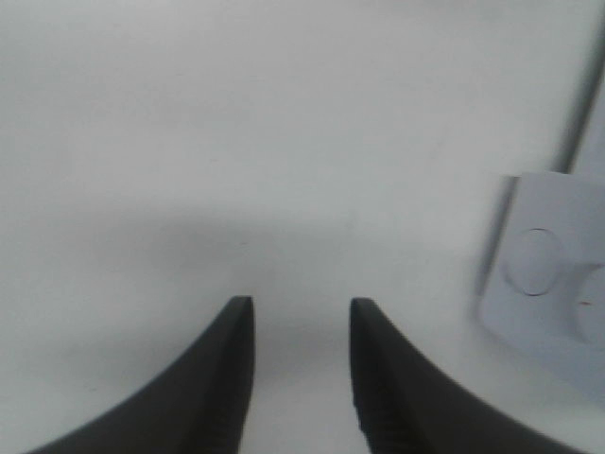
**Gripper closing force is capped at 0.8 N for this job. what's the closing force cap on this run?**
The closing force is capped at 0.8 N.

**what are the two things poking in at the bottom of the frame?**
dark gripper fingers

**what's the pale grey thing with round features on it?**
a light grey block or plate with round features

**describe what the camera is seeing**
A blurry close view of a plain whitish-grey surface, with two dark gripper fingers at the bottom and a light grey piece with round features at the right edge.

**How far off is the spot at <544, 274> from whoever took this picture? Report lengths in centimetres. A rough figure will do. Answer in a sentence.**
It's roughly 26 cm from the lens.

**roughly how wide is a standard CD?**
A standard CD is 12 cm across.

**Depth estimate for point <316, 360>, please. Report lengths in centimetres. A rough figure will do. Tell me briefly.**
28 cm, roughly.

